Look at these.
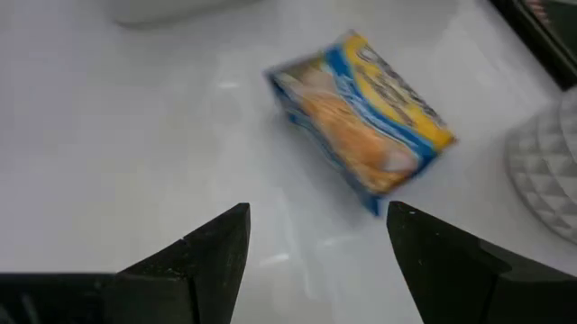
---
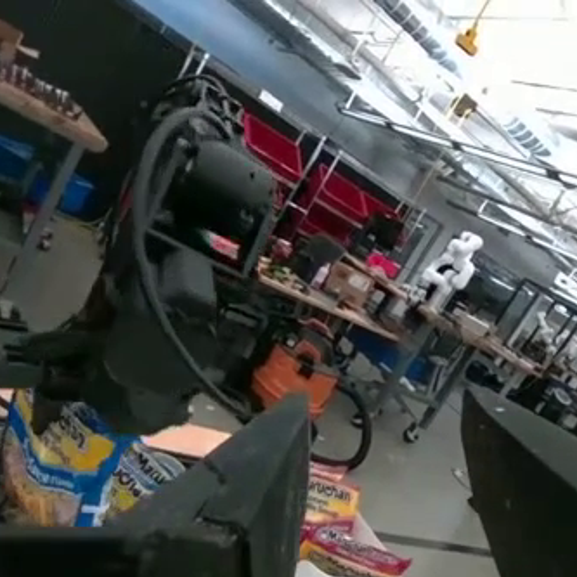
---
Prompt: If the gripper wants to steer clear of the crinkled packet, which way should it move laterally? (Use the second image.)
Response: Right

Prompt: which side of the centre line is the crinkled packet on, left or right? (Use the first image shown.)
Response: Right

